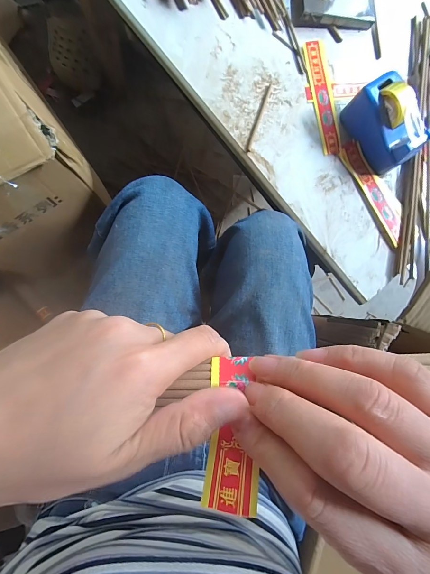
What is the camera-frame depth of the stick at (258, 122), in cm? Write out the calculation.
Edge pixels: (271, 82), (246, 152)
Physical size across the view ≈ 9.6 cm
Apparent size = √((271 − 246)² + (152 − 82)²) = 74 px
Focal length ≈ 290 px
Distance from the camera = focal length × physical size ÷ apparent size = 290 × 9.6 ÷ 74 = 37.6 cm
